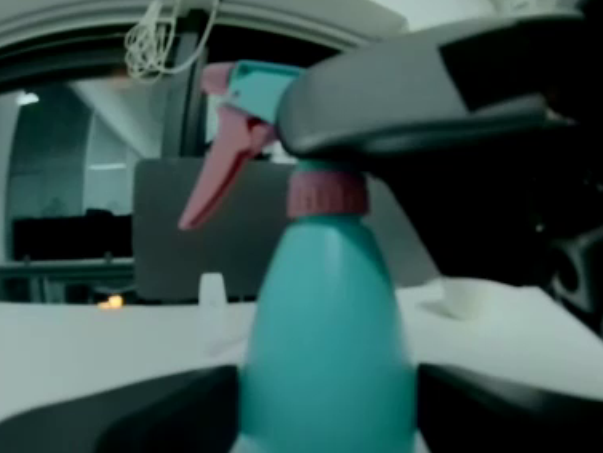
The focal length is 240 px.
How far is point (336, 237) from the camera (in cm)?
7.9
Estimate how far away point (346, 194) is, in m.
0.080
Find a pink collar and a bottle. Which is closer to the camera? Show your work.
Pink collar: at (328, 194), depth ≈ 7.9 cm
Bottle: at (325, 383), depth ≈ 4.9 cm
Compare the depths: 4.9 < 7.9
Closer: bottle
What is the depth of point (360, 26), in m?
0.777
